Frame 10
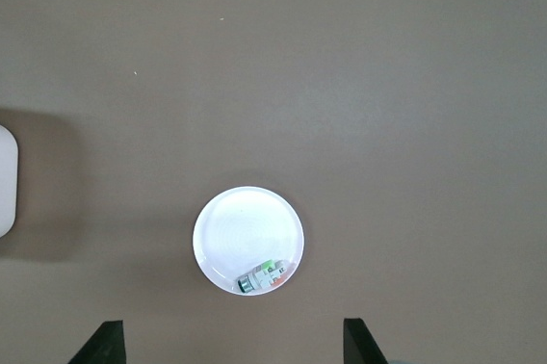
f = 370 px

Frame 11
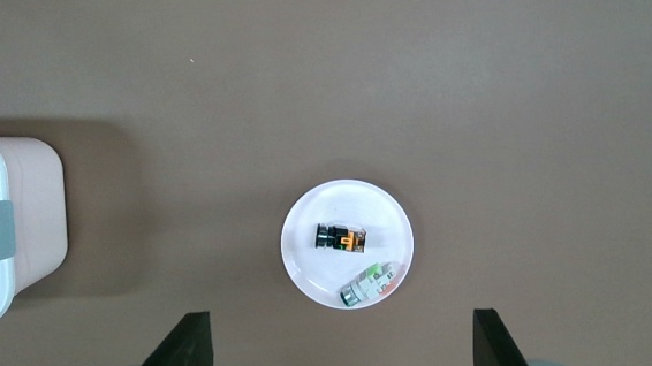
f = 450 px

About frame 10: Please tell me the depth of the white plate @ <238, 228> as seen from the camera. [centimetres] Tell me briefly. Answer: Close to 63.1 centimetres.
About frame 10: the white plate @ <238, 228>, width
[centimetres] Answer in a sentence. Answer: I'd say 18.5 centimetres.
